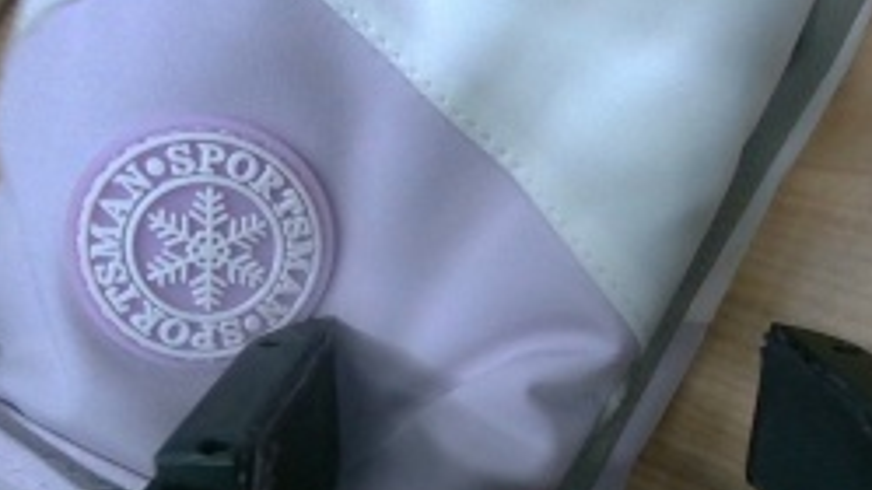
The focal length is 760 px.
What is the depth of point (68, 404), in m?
0.093
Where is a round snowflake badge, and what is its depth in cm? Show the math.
Pixel: (201, 215)
Endpoints: (78, 243), (327, 243)
Size in the image = 327 - 78 = 249 px
True size ≈ 2.9 cm
Distance = focal length × true size / size in the image = 760 × 2.9 / 249 = 8.9 cm
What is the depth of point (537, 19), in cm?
9.1
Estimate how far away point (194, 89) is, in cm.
8.8
